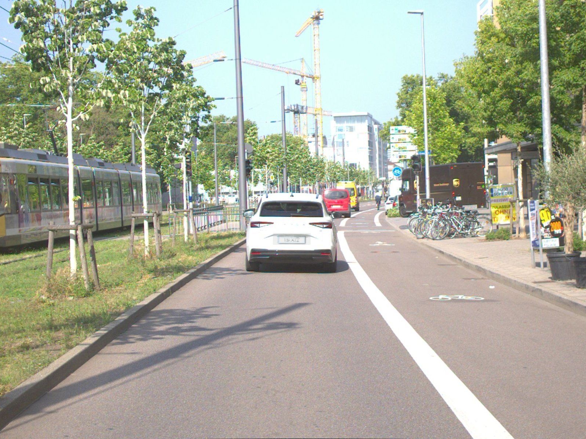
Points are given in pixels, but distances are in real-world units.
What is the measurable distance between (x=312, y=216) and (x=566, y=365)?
510 inches

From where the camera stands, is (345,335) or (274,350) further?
(345,335)

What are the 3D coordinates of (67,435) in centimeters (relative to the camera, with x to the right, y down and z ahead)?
(-144, 137, 802)

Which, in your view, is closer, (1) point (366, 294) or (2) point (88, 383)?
(2) point (88, 383)

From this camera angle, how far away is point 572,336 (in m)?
13.8

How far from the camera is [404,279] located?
938 inches

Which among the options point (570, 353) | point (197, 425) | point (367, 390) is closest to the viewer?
point (197, 425)

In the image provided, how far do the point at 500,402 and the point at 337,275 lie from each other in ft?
49.3

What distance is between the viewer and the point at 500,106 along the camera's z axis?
35548mm

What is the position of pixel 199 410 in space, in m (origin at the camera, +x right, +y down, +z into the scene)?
(-0.66, 1.35, 8.93)

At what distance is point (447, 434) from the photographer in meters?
8.09

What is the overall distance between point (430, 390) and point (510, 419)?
1.26 m

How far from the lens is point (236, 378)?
10.6 metres

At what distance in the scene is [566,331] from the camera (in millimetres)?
14250

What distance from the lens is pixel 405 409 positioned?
903 centimetres

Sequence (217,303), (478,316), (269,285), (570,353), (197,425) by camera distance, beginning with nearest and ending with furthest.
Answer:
1. (197,425)
2. (570,353)
3. (478,316)
4. (217,303)
5. (269,285)

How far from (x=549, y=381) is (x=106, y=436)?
161 inches

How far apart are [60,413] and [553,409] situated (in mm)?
3494

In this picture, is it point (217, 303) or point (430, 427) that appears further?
point (217, 303)

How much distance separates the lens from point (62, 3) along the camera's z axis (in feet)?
60.4

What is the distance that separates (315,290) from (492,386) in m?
10.4

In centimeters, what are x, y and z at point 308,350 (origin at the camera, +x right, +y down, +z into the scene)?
(16, 130, 1251)

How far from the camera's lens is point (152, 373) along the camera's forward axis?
35.5ft
